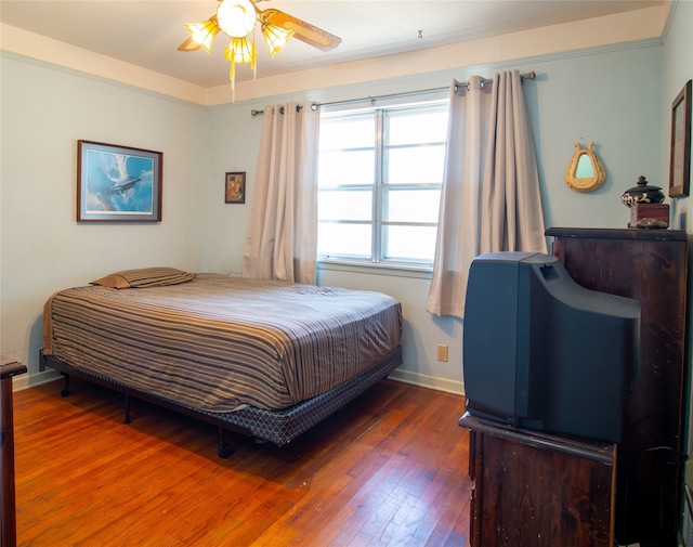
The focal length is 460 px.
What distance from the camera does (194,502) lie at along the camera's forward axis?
1998 mm

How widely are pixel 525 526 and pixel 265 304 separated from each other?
1.95m

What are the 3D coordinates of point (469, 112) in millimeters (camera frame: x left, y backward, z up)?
(-841, -3127, 1104)

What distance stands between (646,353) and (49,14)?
12.4ft

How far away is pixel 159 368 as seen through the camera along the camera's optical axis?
8.35 feet

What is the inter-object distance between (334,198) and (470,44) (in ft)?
5.09

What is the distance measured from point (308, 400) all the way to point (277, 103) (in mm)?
2724

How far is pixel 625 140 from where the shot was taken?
2748 millimetres

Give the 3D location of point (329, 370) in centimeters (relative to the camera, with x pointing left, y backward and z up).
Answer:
(9, -247, -53)

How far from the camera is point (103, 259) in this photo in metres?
3.76

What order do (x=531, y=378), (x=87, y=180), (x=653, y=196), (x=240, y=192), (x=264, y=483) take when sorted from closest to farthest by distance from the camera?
(x=531, y=378)
(x=653, y=196)
(x=264, y=483)
(x=87, y=180)
(x=240, y=192)

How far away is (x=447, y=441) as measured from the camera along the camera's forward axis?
260cm

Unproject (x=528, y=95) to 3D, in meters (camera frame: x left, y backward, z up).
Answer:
(-1.20, -3.01, 1.17)

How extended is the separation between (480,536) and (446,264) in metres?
2.13

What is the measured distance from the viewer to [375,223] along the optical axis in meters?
3.70

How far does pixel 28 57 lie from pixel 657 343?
4.07 m

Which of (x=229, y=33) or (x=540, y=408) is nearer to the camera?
(x=540, y=408)

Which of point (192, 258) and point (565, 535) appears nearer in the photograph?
point (565, 535)

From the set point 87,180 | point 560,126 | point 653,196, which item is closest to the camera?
point 653,196

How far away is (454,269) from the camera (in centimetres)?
328

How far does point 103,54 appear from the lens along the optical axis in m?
3.61

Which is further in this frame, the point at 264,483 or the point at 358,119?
the point at 358,119

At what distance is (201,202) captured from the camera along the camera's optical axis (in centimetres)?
458
